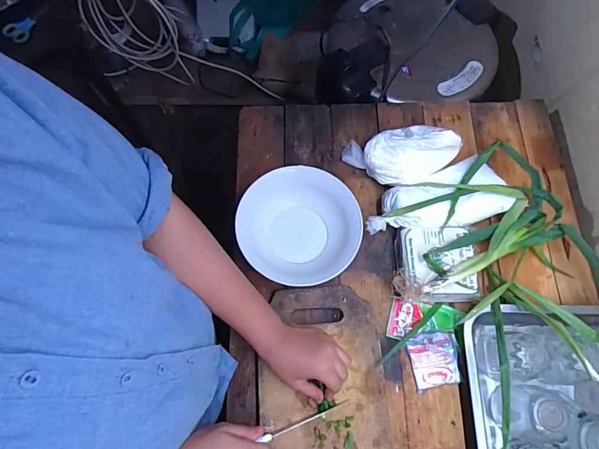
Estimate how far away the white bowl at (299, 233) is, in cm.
61.6
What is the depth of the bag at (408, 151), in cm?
64.8
